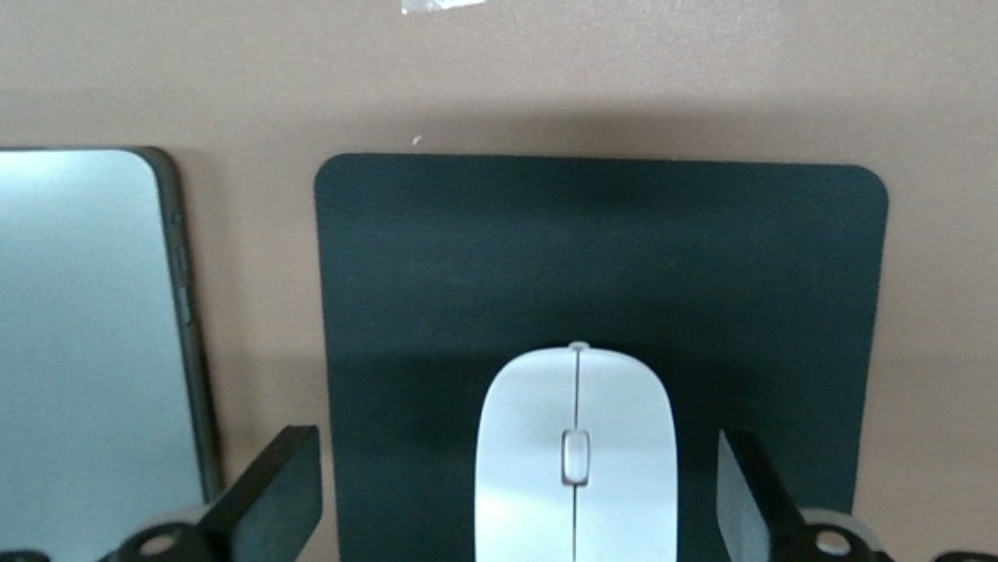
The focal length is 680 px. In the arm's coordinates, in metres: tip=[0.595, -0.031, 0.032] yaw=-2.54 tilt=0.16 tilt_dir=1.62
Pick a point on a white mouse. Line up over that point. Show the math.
White mouse: at (576, 514)
Spot straight below the gripper: (535, 387)
Error right in the image: about 0.011 m
Error up in the image: about -0.035 m
Image right, in the arm's axes = (cos(yaw), sin(yaw)) = (cos(-2.54), sin(-2.54)) = (-0.824, -0.566)
Image up, in the arm's axes = (-sin(yaw), cos(yaw)) = (0.566, -0.824)
Move = error right * image right + error up * image up = 0.011 * (-0.824, -0.566) + (-0.035) * (0.566, -0.824) = (-0.029, 0.023) m
New position = tip + move = (0.595, -0.031) + (-0.029, 0.023) = (0.566, -0.008) m
Length of the move = sqrt((-0.029)^2 + 0.023^2) = 0.037 m
Lined up before the move (within 0.02 m)? 0.037 >= 0.02, so no
